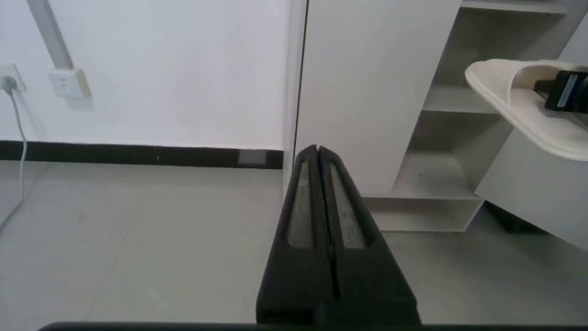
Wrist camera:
Estimate the camera's range to point (569, 311). Tell me briefly. Answer: Depth: 620 millimetres.
Estimate how far from the lens point (382, 180) is. Tell me briefly. Answer: Roughly 611 millimetres from the viewpoint.
Check whether the distance from the camera to point (253, 211) is below 500 millimetres. True or false? Answer: False
How far into the scene is point (274, 176), counting from the camera? Tell me briefly. Answer: About 795 millimetres.
I want to know how far point (569, 311) is from point (274, 176). Tell me briefly. Answer: Best guess: 717 millimetres.
From the camera's point of view, is point (326, 106) or point (198, 130) farther away? Tell me briefly. Answer: The farther one is point (198, 130).
